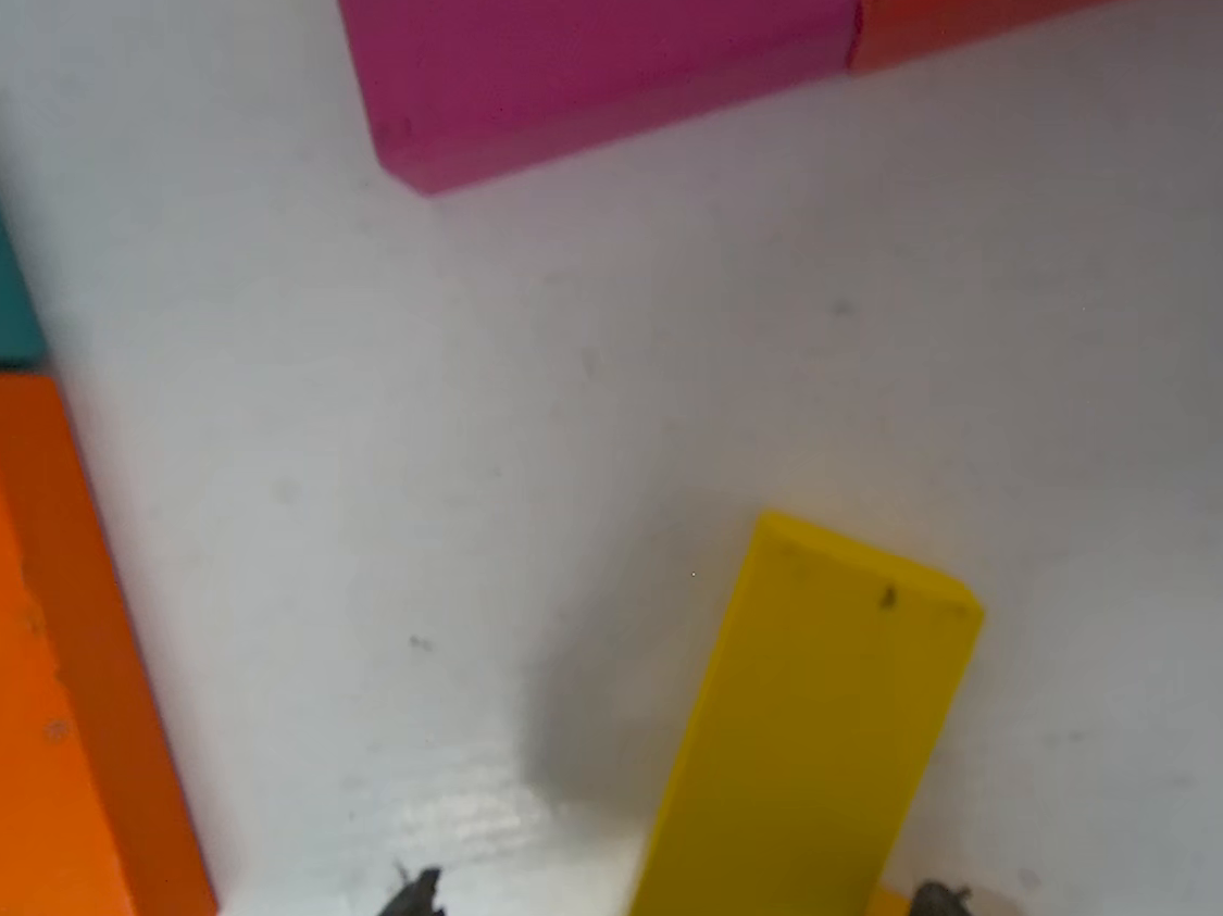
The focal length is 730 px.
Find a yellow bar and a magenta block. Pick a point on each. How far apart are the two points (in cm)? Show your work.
Yellow bar: at (850, 631), depth ≈ 9.2 cm
Magenta block: at (568, 2), depth ≈ 8.6 cm
Offset across the image ≈ 7.8 cm
Depth offset = 9.2 - 8.6 = 0.6 cm
Total distance = sqrt(offset across the image^2 + depth offset^2) = sqrt(7.8^2 + 0.6^2) = 7.8 cm
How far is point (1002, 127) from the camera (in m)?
0.095
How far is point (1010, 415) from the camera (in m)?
0.100
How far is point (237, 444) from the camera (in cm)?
11.3
